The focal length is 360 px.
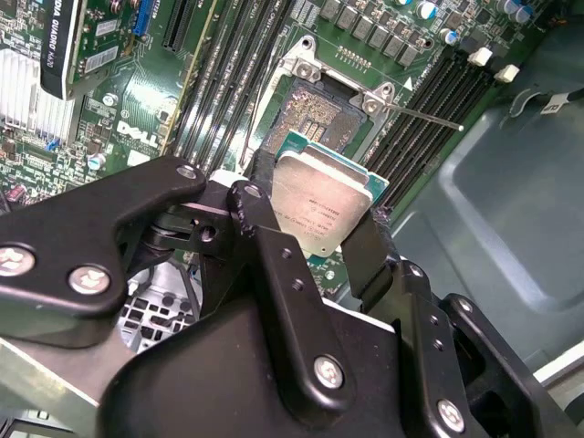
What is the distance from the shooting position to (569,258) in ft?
0.489

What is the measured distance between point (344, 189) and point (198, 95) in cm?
12.4

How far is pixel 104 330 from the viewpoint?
6.2 centimetres

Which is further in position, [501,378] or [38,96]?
[38,96]

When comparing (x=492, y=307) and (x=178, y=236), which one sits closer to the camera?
(x=178, y=236)

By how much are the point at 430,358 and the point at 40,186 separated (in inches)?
10.85

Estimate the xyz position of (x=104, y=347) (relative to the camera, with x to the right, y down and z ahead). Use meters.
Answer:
(-0.033, 0.023, 0.064)

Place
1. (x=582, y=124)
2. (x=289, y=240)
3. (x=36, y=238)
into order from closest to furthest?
(x=36, y=238)
(x=289, y=240)
(x=582, y=124)

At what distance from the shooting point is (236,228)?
0.335 ft

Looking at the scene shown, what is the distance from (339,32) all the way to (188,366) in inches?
7.75

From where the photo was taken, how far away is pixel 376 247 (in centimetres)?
13.4

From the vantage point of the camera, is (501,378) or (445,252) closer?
(501,378)

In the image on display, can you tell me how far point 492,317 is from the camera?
0.553 feet

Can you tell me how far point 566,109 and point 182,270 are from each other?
0.259m

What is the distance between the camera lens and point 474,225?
8.01 inches

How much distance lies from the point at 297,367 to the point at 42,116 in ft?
0.767

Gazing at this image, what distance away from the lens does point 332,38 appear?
204mm

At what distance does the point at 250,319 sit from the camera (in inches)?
2.92

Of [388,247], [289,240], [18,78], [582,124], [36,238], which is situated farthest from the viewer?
[18,78]

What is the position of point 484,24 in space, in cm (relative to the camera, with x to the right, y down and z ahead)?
(10.8, -10.8, 20.0)

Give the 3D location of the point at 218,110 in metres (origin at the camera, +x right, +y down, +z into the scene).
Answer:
(-0.045, -0.066, 0.223)

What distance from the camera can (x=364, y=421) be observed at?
0.067m
